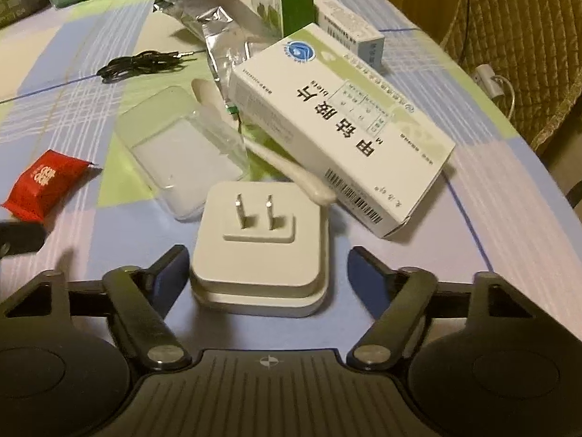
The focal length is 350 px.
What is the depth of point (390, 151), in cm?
18.0
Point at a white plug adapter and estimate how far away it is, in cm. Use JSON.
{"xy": [262, 243], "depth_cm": 15.3}
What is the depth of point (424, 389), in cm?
4.5
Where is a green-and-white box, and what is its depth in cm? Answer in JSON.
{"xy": [328, 109], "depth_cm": 18.5}
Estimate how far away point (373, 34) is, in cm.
25.9
